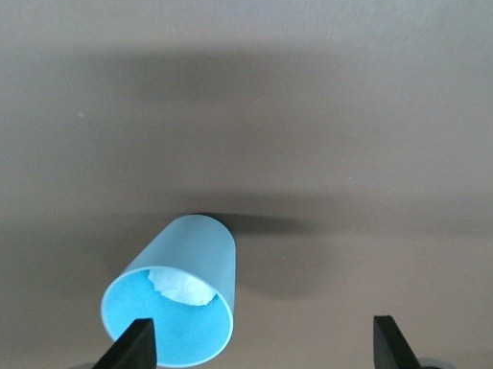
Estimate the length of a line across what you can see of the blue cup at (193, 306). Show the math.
Physical size ≈ 7.2 cm
Edges: (139, 255), (229, 340)
Size in pixels = √((229 - 139)² + (340 - 255)²) = 124 px
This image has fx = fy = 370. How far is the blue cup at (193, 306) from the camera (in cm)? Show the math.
Depth = focal length · physical size / size in pixels = 370 · 7.2 / 124 = 21.5 cm
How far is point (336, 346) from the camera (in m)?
0.32
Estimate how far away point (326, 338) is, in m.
0.32
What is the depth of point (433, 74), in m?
0.23
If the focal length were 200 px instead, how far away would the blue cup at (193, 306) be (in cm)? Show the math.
Depth = focal length · physical size / size in pixels = 200 · 7.2 / 124 = 11.6 cm
